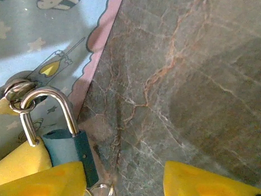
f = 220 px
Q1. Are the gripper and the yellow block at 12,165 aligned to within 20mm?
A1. No.

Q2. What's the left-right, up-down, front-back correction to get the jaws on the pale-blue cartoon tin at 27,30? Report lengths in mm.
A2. Left by 32mm, up by 59mm, forward by 4mm.

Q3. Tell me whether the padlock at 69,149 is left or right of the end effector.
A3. Left.

